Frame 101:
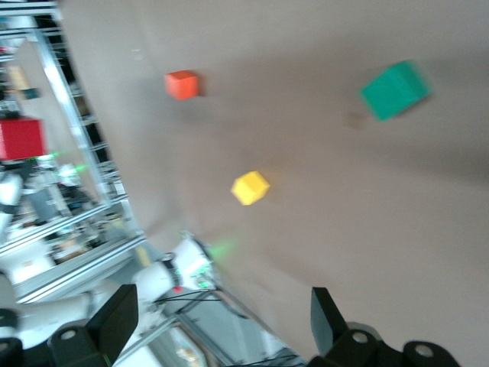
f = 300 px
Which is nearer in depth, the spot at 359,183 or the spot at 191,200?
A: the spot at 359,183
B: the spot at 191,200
A
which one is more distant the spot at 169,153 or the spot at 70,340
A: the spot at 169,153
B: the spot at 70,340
A
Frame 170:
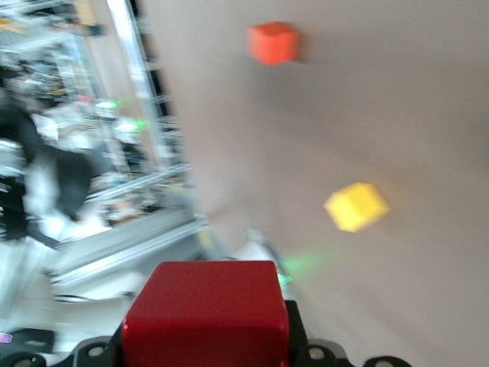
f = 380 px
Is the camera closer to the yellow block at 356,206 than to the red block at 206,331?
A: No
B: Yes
A
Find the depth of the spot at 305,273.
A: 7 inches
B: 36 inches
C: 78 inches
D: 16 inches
B
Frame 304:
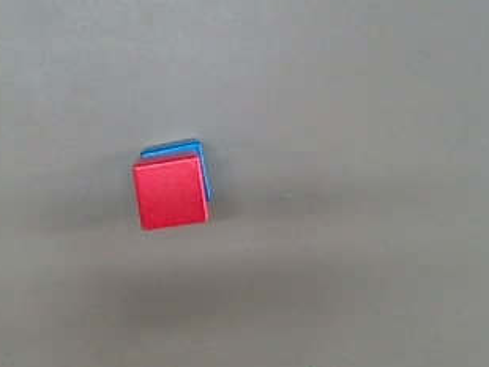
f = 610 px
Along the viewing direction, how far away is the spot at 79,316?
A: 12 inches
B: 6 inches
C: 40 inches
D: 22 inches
D
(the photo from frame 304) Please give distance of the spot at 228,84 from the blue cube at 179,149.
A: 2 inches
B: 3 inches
B
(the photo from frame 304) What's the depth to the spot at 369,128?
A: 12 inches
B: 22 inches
B
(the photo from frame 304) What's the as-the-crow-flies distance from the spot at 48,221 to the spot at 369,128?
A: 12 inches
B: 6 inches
A
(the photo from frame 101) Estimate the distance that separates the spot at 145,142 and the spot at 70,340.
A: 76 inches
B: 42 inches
B
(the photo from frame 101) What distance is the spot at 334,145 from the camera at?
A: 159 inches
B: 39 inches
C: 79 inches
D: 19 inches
D
